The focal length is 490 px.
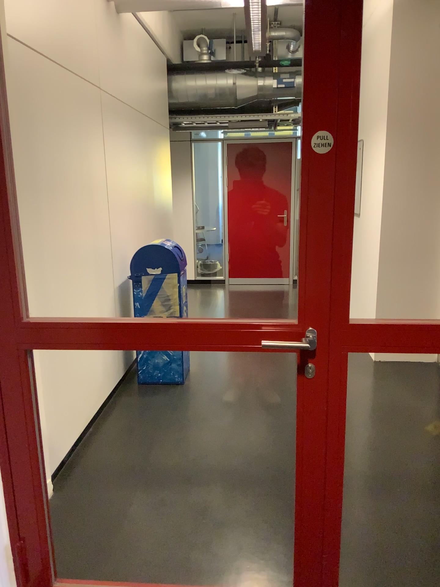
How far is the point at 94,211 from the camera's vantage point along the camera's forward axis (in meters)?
3.14

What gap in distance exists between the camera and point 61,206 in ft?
8.62

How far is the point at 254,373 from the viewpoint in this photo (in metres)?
3.93

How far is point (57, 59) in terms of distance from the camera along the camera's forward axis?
2580 mm

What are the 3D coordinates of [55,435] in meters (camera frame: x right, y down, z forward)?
(-0.86, 0.74, 2.52)

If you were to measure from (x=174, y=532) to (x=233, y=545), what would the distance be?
0.90 feet

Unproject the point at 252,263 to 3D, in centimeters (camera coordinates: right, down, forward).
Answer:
(20, -18, 318)

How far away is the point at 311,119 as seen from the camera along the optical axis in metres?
1.35

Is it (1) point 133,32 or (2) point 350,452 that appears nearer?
(2) point 350,452

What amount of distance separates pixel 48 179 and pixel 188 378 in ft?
6.52

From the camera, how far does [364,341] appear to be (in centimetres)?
146

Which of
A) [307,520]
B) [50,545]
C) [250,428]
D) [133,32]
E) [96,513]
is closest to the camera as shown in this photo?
[307,520]

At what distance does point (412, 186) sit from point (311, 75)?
112 inches

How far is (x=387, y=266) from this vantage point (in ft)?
13.5

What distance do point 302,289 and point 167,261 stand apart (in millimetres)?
2253

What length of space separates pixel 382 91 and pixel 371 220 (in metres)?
1.07

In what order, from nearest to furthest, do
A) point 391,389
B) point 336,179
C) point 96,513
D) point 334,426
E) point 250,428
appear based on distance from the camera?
point 336,179 → point 334,426 → point 96,513 → point 250,428 → point 391,389

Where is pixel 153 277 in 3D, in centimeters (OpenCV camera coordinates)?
(-51, -11, 365)

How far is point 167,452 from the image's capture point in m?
2.82

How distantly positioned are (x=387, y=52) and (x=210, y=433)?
326 cm

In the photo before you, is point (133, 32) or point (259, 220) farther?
point (133, 32)

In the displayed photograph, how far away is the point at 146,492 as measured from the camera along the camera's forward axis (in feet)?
7.98

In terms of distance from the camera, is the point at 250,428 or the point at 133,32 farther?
the point at 133,32
